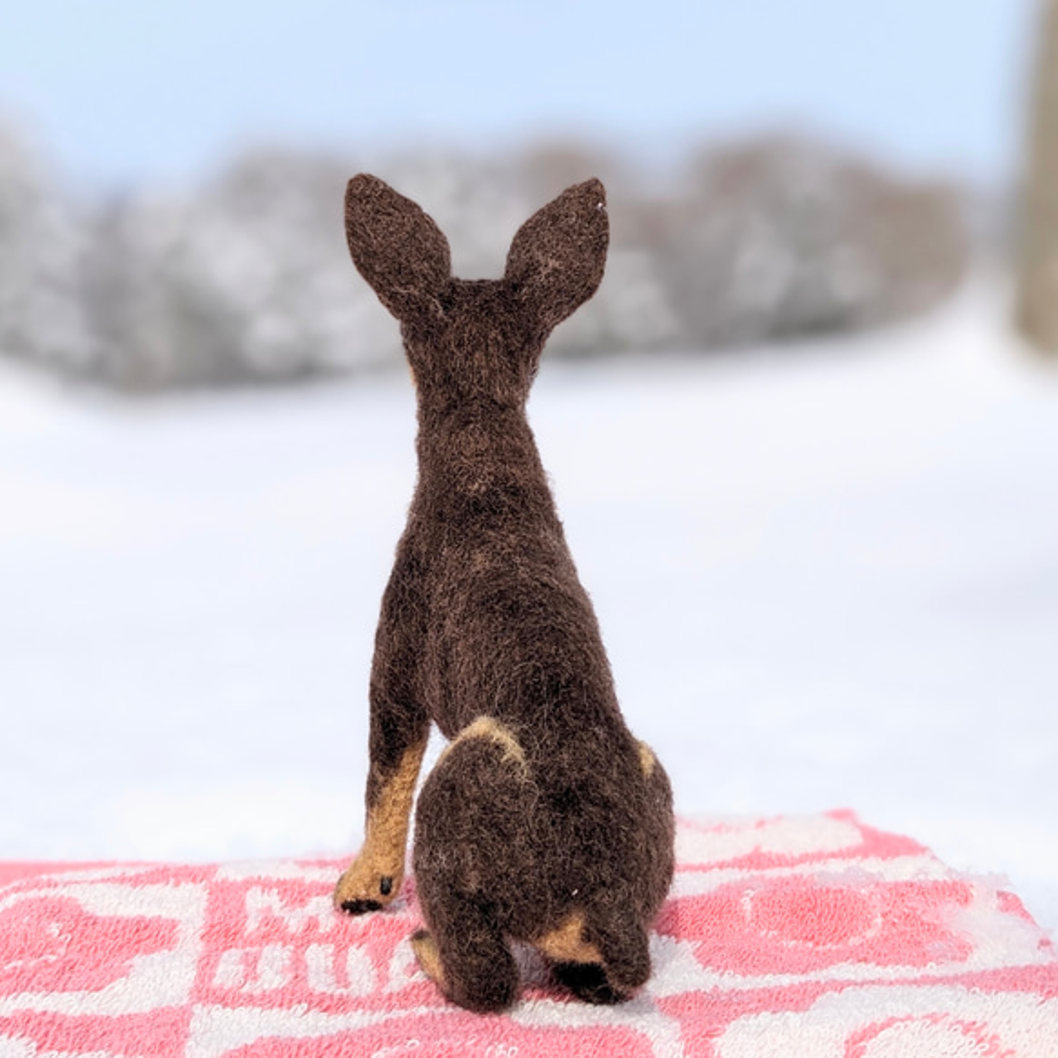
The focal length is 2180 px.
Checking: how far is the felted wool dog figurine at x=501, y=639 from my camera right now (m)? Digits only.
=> 0.378
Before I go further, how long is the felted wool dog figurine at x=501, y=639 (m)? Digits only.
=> 0.140
